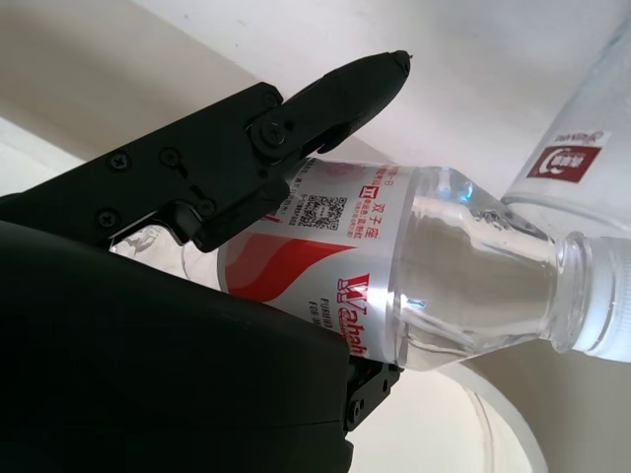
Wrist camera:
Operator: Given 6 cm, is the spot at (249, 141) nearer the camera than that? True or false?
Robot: False
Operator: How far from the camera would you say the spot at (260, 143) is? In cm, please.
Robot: Approximately 8.3 cm
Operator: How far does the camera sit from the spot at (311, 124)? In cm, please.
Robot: Approximately 8.9 cm
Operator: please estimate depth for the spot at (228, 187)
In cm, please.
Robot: Approximately 8.0 cm
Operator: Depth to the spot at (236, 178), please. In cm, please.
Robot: Approximately 8.1 cm
